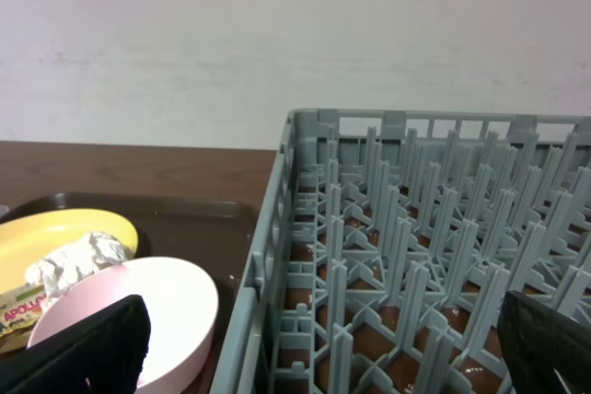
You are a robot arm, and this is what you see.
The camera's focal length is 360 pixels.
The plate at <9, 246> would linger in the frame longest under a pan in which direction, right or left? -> left
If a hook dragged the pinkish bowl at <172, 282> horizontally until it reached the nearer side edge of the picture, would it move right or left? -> left
